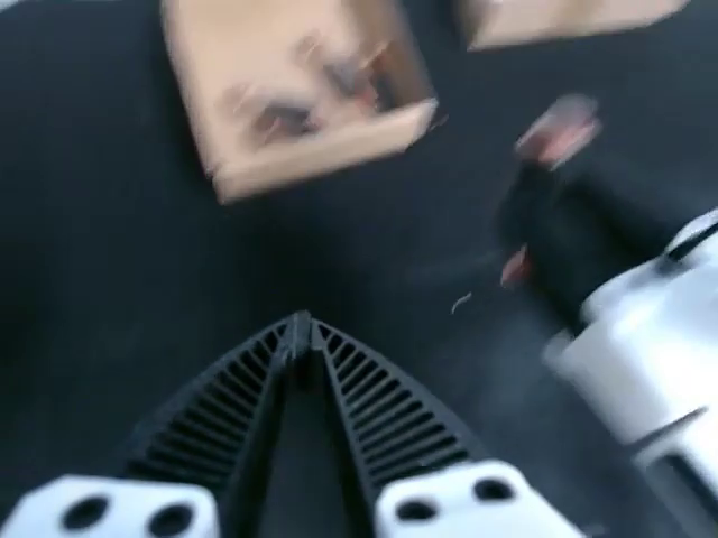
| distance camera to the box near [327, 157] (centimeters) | 36.6 |
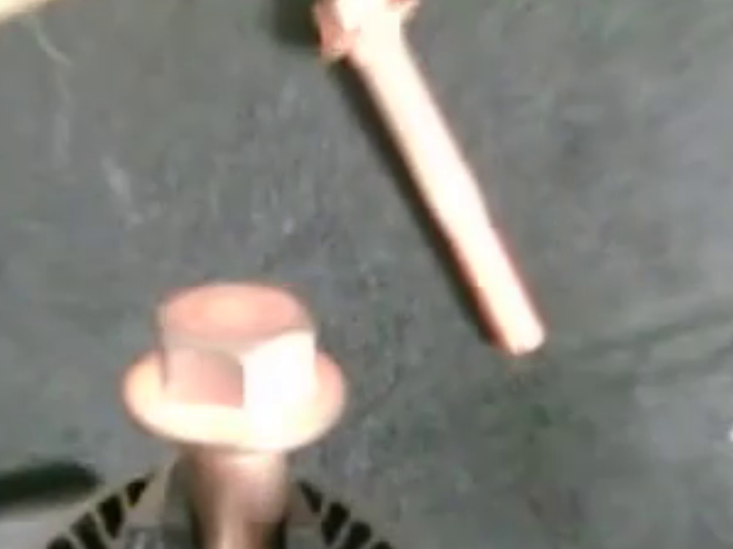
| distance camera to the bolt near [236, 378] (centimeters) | 10.3 |
